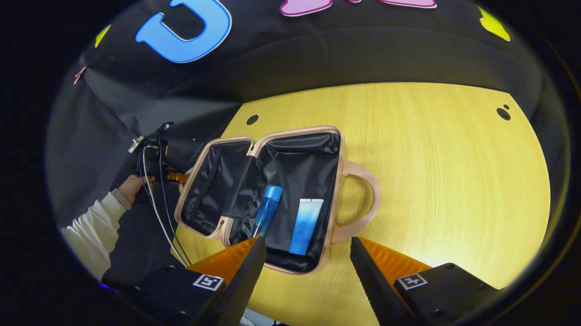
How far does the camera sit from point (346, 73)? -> 420 millimeters.
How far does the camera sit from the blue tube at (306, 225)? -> 318 millimeters.
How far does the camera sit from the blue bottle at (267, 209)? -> 368 millimeters.
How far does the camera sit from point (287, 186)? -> 402 millimeters.
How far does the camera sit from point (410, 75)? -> 349 millimeters.
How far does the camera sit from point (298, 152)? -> 435 millimeters.
